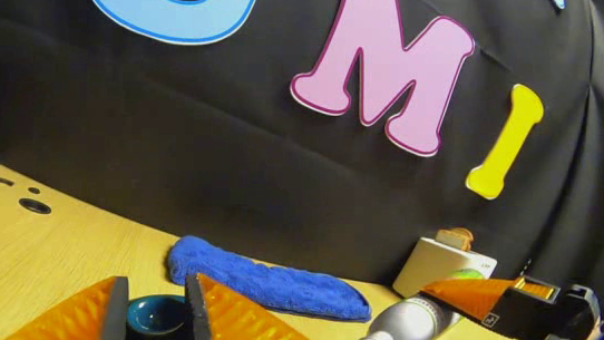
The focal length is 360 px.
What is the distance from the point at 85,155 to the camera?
519 millimetres

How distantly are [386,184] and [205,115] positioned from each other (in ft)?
1.22

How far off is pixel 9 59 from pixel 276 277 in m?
0.61

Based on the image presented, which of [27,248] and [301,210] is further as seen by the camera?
[301,210]

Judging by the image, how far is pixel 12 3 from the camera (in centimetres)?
37.3

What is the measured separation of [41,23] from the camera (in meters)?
0.41

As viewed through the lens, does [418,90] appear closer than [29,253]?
No

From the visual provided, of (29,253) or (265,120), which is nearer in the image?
(29,253)

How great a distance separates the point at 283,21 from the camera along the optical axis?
1.800ft

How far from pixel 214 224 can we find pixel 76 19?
18.45 inches

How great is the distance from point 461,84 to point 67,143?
0.78 metres

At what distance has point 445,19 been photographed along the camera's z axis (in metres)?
0.66

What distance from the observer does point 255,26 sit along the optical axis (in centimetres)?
53.4

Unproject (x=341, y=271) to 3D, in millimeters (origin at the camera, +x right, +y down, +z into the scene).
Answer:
(98, 238, 730)

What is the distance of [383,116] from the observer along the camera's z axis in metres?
0.64

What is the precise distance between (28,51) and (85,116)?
16.4cm

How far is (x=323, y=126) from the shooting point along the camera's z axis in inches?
24.10

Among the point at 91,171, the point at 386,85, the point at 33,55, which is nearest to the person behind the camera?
the point at 33,55

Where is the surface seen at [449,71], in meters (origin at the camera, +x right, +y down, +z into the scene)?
(0.319, -0.200, 0.668)

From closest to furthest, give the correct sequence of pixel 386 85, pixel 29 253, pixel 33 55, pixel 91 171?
pixel 29 253, pixel 33 55, pixel 91 171, pixel 386 85

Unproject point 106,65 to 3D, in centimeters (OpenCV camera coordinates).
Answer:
(-30.1, -18.8, 47.4)

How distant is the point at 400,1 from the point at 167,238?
0.66m

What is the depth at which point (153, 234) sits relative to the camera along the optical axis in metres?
0.57
